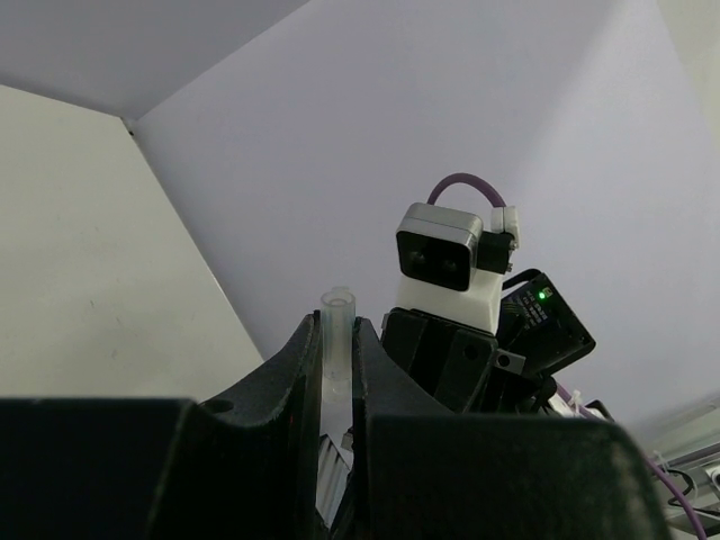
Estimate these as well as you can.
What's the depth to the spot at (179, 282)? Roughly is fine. 27 inches
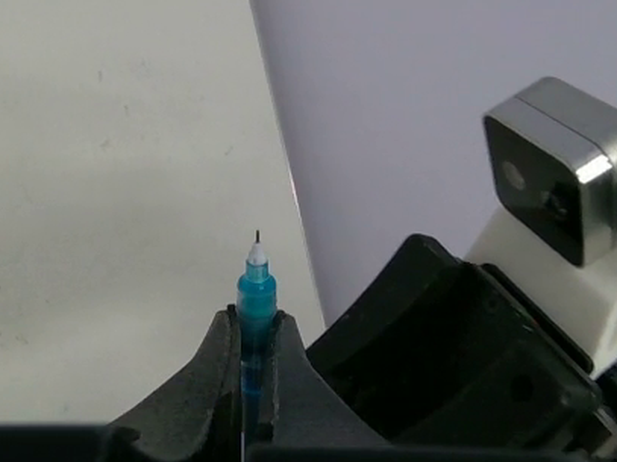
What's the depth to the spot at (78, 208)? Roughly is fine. 18 inches
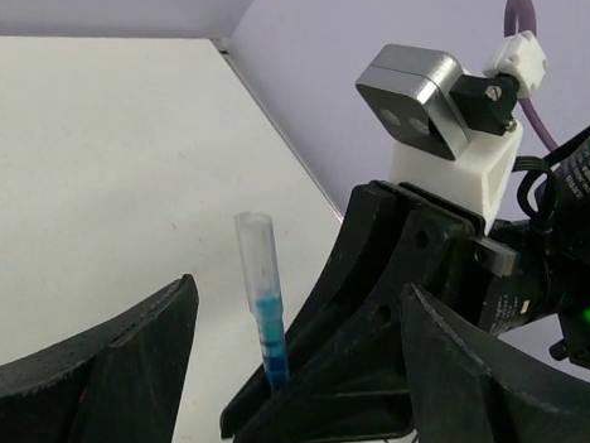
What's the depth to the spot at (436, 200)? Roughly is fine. 8 inches
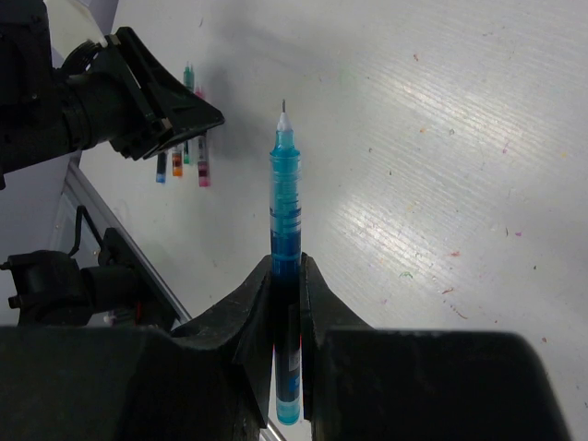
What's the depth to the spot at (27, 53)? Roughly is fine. 9 inches
